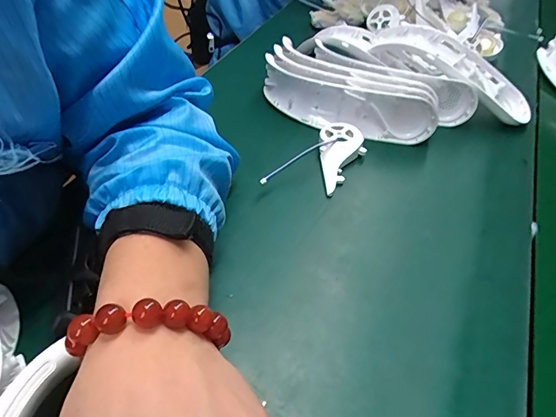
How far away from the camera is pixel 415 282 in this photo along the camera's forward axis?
322 millimetres

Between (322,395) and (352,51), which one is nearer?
(322,395)

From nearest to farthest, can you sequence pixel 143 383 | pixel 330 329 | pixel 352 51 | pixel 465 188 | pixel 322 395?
pixel 143 383 < pixel 322 395 < pixel 330 329 < pixel 465 188 < pixel 352 51

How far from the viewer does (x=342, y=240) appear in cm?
34.5

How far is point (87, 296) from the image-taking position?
0.834 ft

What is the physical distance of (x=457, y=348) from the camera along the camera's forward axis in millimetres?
283

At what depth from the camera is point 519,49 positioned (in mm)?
592

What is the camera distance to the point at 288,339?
0.28m

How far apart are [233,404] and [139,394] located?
0.04 meters

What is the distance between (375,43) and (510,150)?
0.650 ft

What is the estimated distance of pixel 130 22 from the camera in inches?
10.38

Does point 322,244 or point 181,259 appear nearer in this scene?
point 181,259

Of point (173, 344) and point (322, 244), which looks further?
point (322, 244)

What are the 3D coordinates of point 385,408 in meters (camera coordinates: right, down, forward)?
(0.067, 0.124, 0.257)

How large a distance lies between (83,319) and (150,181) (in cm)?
9.5

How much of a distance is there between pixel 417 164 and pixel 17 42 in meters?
0.36

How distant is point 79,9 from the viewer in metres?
0.23

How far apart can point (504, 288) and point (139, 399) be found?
10.94 inches

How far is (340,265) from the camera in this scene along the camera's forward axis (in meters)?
0.33

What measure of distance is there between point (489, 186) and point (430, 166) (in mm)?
58

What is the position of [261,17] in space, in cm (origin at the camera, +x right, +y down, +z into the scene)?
(-3.1, -34.9, 75.5)

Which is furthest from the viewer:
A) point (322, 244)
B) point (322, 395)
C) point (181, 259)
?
point (322, 244)

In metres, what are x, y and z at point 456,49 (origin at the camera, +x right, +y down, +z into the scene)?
(0.204, -0.182, 0.473)
